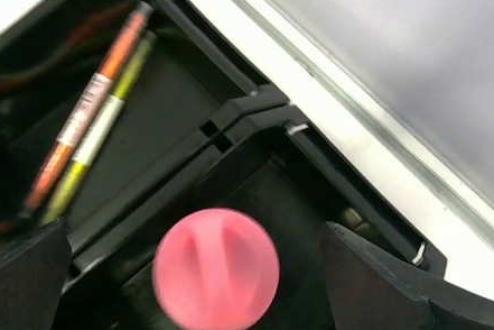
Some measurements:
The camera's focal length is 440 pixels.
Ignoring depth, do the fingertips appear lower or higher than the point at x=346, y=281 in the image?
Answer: higher
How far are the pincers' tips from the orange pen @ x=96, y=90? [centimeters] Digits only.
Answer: 16.4
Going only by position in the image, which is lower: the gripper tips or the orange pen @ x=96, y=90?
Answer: the gripper tips
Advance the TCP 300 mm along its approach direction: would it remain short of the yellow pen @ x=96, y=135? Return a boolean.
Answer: false
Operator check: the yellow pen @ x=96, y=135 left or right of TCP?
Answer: left
